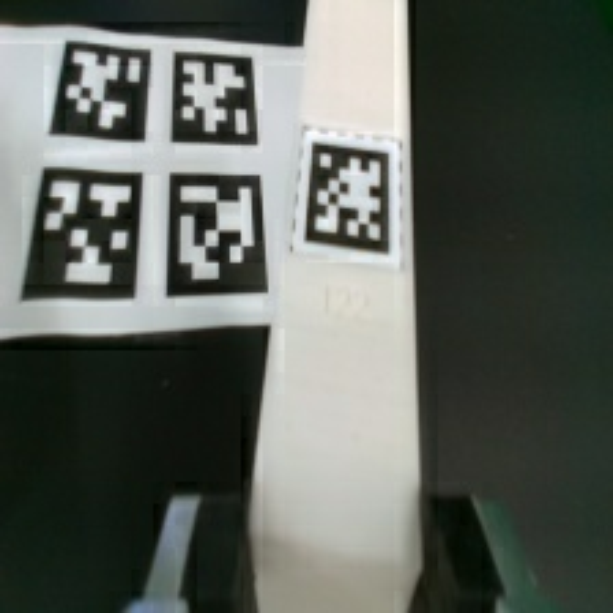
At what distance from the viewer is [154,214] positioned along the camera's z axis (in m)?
0.22

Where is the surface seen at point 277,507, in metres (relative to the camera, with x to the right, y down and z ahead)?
(-0.006, 0.022, 0.083)

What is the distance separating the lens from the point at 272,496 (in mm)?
84

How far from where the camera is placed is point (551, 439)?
0.670ft

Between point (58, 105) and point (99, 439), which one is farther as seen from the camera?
point (58, 105)

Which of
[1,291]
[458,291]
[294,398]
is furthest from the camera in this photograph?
[458,291]

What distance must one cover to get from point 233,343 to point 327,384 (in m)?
0.12

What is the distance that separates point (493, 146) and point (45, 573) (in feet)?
0.89

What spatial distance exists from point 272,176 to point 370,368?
16.0 cm

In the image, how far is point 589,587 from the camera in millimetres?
181

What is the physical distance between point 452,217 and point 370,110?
14.9 centimetres

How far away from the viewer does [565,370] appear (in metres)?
0.22

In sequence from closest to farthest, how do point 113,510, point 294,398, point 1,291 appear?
1. point 294,398
2. point 113,510
3. point 1,291

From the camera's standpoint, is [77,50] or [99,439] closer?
[99,439]

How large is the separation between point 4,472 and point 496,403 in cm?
21.0

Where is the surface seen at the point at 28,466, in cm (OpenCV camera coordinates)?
(-10.8, 3.6, 16.6)

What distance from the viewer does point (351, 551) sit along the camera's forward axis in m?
0.08

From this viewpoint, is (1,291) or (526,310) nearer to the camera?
(1,291)

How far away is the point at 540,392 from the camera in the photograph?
21.3cm

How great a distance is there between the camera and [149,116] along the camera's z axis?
0.803ft

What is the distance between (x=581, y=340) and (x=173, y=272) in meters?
0.21

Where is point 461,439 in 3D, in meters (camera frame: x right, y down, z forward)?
(0.068, 0.035, 0.197)

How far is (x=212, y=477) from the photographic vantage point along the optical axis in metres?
0.17
